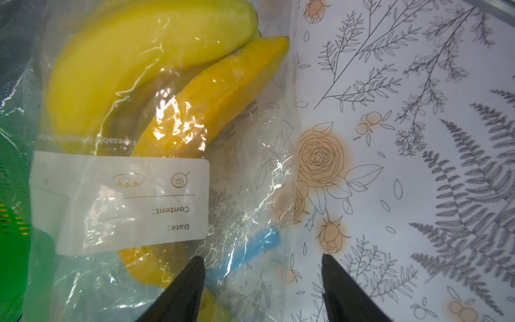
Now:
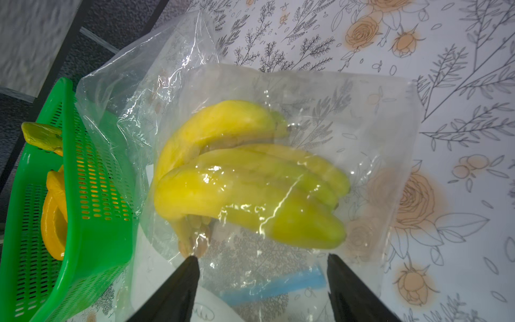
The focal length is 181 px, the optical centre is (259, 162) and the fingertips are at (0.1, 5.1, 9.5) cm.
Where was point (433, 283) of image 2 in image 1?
[346, 230]
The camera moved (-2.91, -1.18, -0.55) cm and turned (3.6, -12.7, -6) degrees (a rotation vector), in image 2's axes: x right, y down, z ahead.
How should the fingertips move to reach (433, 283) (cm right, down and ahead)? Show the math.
Same point in image 1: (346, 230)
Lens distortion: small
Corrected for the turn = (346, 230) rotated by (-3.6, 12.7, 6) degrees = (396, 267)
Disparity in x = 396 - 433 = -37 px
Pixels from centre = 396 - 259 = 137 px
Depth = (focal length × move right - pixels from centre × move ahead) / disparity = (181 × (-2.91) - 137 × (-0.55)) / (-37) = (-526.71 - (-75.35)) / (-37) = -451.36 / (-37) = 12.2 cm
Right of the camera ≈ 11.8 cm
Down from the camera ≈ 7.6 cm
Offset = (right, down, depth) - fingertips = (11.8, 7.6, 12.2) - (0.1, 5.1, 9.5) = (11.7, 2.5, 2.7) cm
Between the fingers? no
